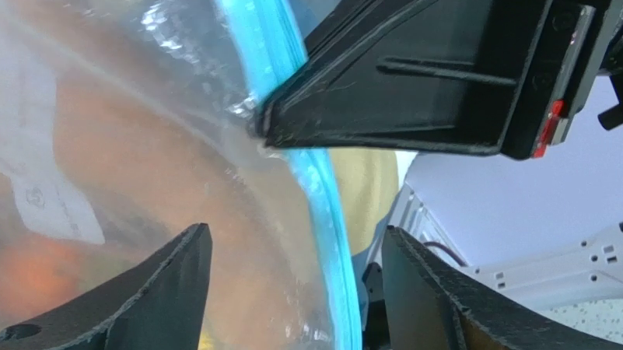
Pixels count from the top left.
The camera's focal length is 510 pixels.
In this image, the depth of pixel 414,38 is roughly 14.2 centimeters.
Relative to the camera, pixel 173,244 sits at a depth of 12.4 centimeters.
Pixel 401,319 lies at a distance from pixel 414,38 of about 7.6 centimeters.
